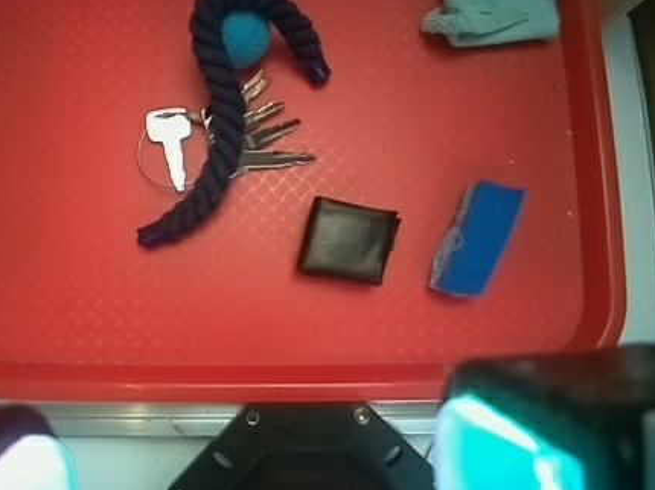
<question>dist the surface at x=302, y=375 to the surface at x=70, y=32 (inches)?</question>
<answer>9.8 inches</answer>
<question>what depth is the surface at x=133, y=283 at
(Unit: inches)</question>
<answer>11.0 inches</answer>
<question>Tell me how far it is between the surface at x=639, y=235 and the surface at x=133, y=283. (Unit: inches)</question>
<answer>12.3 inches</answer>
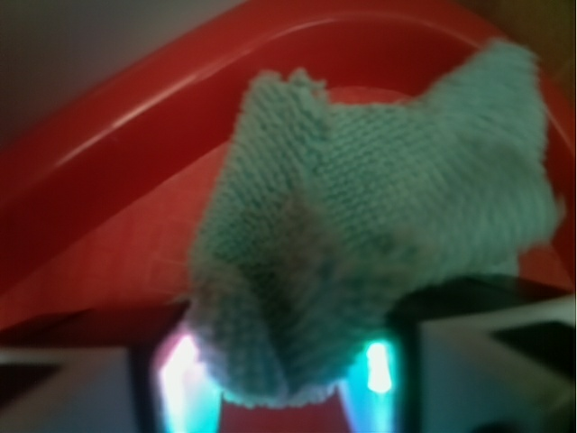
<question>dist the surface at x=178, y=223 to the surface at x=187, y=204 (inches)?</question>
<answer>0.2 inches</answer>
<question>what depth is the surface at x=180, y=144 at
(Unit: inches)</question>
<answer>2.4 inches</answer>
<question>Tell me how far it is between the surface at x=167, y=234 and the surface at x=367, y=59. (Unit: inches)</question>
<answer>2.3 inches</answer>
